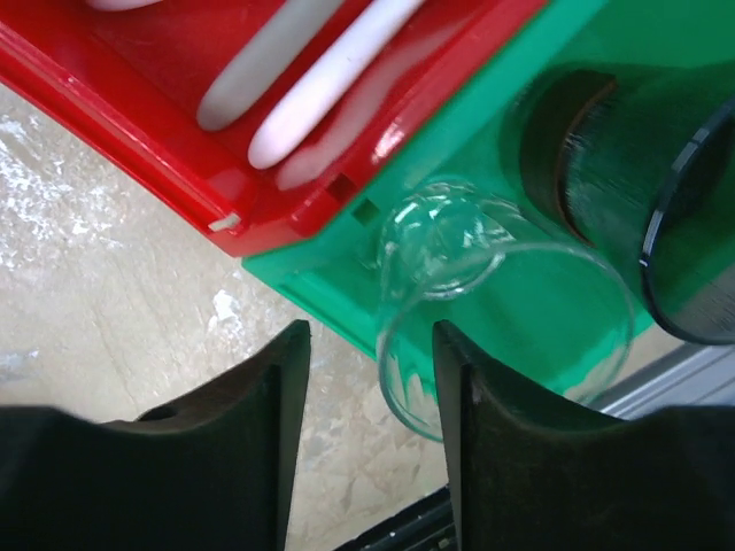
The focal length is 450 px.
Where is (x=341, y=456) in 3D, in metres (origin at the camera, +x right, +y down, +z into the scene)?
(-0.021, 0.112, 0.287)

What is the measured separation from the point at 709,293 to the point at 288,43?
0.538 feet

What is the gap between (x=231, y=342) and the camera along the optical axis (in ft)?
0.77

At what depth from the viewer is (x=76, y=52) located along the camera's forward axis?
0.14m

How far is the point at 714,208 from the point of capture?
0.17m

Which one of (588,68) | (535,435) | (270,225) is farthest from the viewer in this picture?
(588,68)

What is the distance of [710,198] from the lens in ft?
0.55

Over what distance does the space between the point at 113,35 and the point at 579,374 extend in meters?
0.22

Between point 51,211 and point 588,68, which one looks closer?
point 588,68

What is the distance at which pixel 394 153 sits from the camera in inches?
4.86

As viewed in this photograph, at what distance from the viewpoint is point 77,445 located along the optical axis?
0.04 m

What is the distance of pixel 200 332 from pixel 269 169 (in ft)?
0.31

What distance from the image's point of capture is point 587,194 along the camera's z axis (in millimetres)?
141

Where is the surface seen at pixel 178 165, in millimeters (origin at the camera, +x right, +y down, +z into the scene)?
(-64, -38, 146)

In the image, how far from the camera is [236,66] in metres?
0.15

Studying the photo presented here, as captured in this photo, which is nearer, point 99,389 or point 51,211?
point 51,211

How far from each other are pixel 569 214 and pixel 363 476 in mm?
223

